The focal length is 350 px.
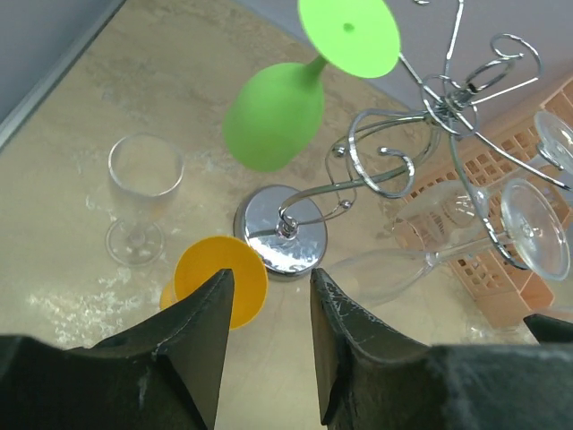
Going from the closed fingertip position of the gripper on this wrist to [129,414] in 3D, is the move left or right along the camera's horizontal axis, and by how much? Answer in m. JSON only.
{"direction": "left", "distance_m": 0.018}

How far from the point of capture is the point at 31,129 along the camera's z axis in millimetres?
431

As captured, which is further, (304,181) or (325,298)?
(304,181)

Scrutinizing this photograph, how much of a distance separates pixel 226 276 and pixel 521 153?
1.657ft

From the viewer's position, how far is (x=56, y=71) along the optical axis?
18.72 inches

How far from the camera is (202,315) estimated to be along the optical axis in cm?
9.2

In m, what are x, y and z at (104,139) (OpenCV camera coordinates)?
(-0.251, -0.106, 0.464)

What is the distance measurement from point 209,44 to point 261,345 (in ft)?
1.634

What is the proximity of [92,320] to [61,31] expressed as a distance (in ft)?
1.277

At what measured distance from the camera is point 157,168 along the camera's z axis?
271mm

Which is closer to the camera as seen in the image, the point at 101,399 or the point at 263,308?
the point at 101,399

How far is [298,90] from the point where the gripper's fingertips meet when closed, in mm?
171

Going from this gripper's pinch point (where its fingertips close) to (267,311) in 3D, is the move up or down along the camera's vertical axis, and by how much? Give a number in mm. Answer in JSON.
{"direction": "down", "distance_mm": 104}

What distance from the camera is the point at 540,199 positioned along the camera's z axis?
0.782 feet

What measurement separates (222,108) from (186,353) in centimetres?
53.5

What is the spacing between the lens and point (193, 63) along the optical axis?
0.568 meters

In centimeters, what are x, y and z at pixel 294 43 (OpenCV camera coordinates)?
(0.6, -34.7, 68.9)

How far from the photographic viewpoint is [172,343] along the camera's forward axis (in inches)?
2.88

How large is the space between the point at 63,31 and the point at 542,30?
30.17 inches

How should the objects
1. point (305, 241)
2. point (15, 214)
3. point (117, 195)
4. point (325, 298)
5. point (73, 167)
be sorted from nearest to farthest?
point (325, 298)
point (117, 195)
point (15, 214)
point (73, 167)
point (305, 241)

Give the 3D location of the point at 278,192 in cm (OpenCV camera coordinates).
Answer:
(-1.9, -3.9, 53.0)

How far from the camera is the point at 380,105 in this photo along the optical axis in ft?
2.420

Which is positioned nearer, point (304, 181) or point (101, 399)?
point (101, 399)

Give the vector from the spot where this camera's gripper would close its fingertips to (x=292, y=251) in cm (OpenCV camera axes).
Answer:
(1.0, 2.3, 36.0)

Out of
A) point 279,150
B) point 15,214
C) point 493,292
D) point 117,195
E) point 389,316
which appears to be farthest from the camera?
point 493,292

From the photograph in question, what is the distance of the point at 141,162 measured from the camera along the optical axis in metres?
0.266

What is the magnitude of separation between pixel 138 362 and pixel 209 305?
0.046m
